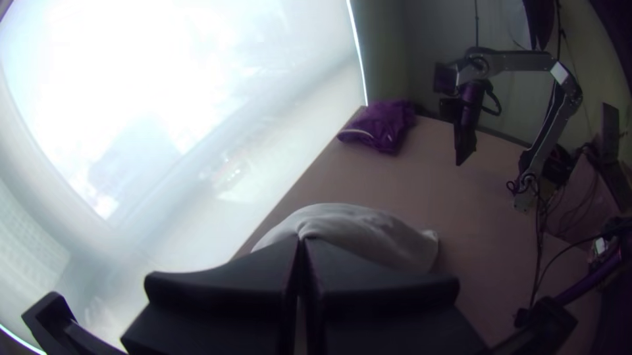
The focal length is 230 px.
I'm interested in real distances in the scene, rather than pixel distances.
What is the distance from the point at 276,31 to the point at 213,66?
0.886 ft

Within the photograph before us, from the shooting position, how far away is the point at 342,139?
762mm

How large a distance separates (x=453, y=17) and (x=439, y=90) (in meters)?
1.21

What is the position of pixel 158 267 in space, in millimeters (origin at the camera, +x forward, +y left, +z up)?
(565, 436, -266)

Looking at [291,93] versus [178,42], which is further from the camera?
[291,93]

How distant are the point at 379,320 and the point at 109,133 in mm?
604

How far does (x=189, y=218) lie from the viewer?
626 mm

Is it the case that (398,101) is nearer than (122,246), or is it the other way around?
(122,246)

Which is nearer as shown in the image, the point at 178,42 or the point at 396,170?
the point at 178,42

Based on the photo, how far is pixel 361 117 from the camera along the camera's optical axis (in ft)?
2.49

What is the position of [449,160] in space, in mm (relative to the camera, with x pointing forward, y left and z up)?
(587, -462, 67)

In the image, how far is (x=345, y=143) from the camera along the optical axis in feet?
2.51

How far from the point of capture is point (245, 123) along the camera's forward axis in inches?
27.54

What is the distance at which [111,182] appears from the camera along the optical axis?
0.42 meters

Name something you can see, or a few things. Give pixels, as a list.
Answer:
- cloth [368,229]

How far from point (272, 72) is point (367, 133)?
379 mm

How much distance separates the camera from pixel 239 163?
0.72m

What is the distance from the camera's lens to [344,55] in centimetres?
95.7
